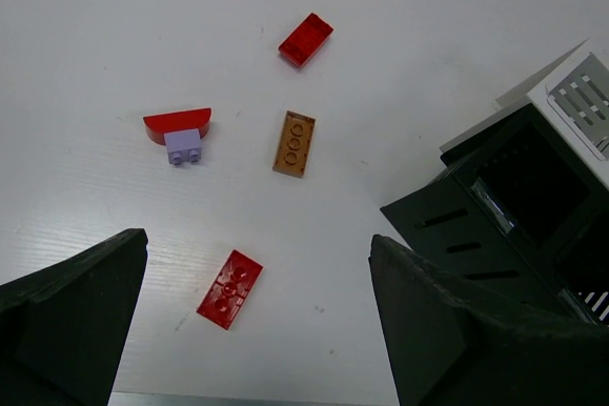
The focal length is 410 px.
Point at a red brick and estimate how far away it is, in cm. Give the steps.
Location: (305, 39)
Edges: (293, 30), (316, 51)
Size in the image = √((316 − 293)² + (51 − 30)²) = 31 px
True size ≈ 3.4 cm
Depth = focal length × true size ÷ size in the image = 410 × 3.4 ÷ 31 = 45.0 cm
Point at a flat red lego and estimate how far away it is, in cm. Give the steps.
Location: (229, 288)
Edges: (212, 321), (248, 258)
Size in the image = √((248 − 212)² + (321 − 258)²) = 73 px
True size ≈ 6.3 cm
Depth = focal length × true size ÷ size in the image = 410 × 6.3 ÷ 73 = 35.4 cm
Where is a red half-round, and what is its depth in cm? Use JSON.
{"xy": [178, 124], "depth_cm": 38.2}
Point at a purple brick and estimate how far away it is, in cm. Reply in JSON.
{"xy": [183, 146], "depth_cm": 37.6}
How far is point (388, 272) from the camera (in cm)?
12.5
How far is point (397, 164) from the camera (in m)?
0.448
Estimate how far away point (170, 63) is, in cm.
42.7
